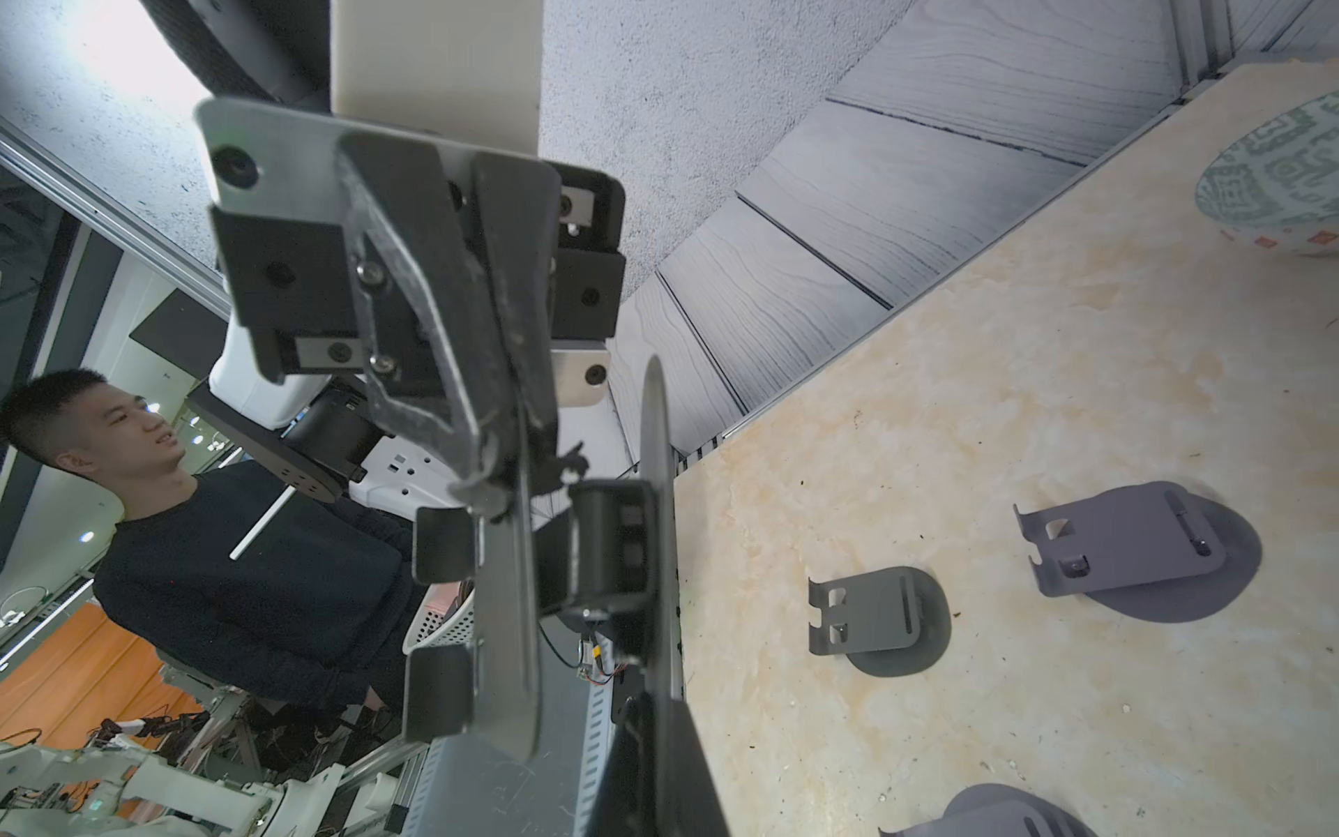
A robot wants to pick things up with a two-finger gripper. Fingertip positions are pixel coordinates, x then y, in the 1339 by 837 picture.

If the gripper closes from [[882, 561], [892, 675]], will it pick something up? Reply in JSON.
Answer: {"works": true}

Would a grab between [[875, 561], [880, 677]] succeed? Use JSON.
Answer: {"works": true}

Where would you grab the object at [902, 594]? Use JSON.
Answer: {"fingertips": [[861, 570], [871, 670]]}

